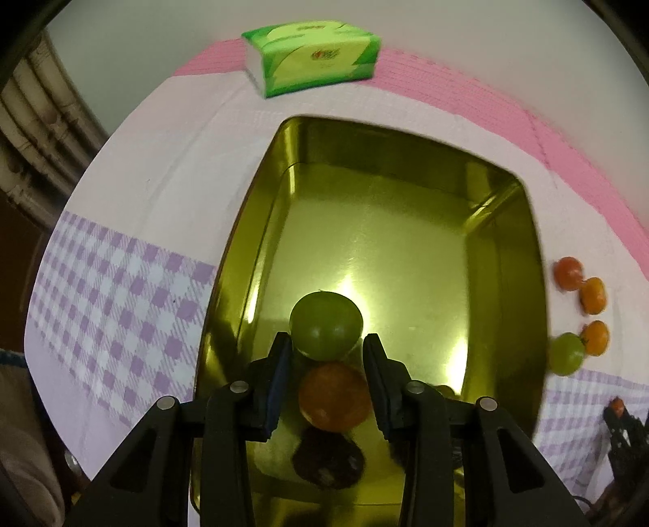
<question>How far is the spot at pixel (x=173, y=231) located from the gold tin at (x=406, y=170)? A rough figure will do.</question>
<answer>Approx. 176 mm.</answer>
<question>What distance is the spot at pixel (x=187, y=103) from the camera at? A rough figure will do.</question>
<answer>Approx. 208 mm.</answer>
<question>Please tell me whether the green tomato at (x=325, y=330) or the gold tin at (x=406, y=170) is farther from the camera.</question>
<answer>The gold tin.</answer>
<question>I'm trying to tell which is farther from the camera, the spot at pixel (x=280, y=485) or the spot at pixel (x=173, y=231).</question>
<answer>The spot at pixel (x=173, y=231).</answer>
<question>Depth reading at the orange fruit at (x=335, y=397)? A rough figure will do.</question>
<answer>Approx. 101 mm.</answer>
